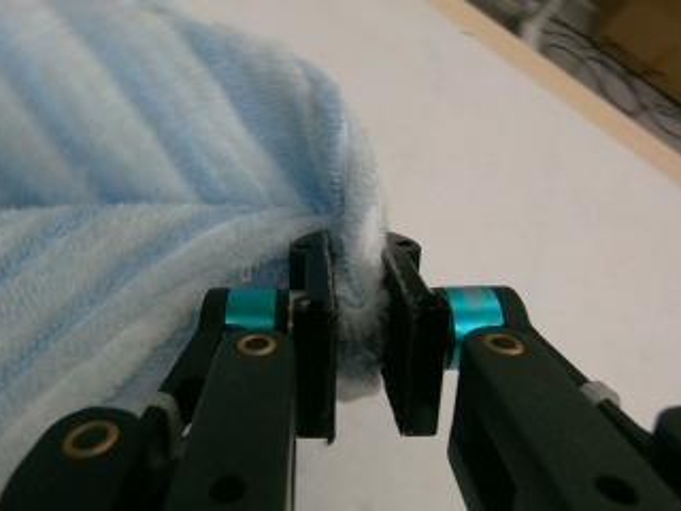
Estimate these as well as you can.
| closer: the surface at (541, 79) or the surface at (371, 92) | The surface at (371, 92). |
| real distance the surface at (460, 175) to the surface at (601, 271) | 80 millimetres. |
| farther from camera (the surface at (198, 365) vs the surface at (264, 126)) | The surface at (264, 126). |
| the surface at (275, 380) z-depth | 62 millimetres. |
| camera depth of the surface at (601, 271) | 223 millimetres. |
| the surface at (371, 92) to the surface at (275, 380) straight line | 178 millimetres. |
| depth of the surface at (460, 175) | 213 millimetres. |
